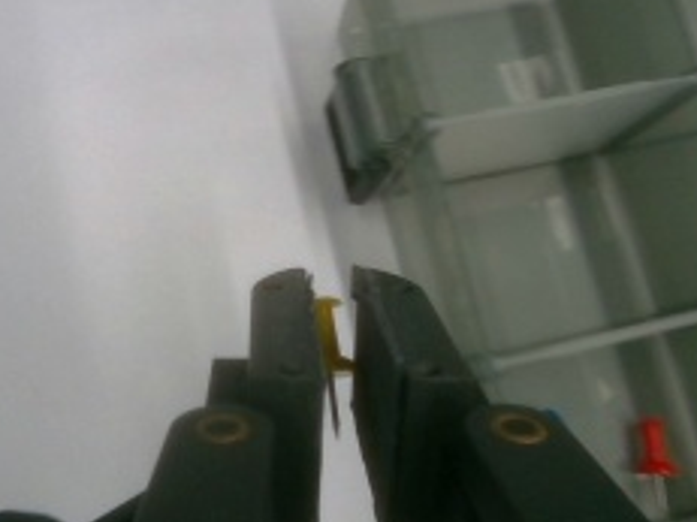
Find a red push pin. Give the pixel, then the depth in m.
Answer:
[653,451], 0.165 m

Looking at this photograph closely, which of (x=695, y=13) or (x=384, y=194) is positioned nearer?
(x=384, y=194)

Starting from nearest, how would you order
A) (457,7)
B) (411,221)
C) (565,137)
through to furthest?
(411,221), (565,137), (457,7)

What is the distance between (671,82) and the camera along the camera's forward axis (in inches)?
5.70

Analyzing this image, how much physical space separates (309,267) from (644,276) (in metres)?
0.086

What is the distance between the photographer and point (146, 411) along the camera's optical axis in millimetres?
150

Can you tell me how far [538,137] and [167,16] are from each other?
0.327 feet

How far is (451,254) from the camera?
5.08 inches

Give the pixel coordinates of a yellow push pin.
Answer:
(327, 330)

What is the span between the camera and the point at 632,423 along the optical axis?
0.172 m

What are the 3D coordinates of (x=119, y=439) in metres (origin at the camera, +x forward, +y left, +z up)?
(0.148, 0.054, -0.042)

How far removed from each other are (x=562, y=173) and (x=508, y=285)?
0.035m

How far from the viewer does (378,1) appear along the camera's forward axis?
138 mm

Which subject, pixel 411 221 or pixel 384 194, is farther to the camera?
pixel 384 194

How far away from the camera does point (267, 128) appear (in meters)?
0.171

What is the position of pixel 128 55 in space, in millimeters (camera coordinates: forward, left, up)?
(168, 58, 54)

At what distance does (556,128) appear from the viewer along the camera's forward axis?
153mm

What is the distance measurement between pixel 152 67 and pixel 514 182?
100 mm

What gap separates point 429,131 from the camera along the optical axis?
0.132m
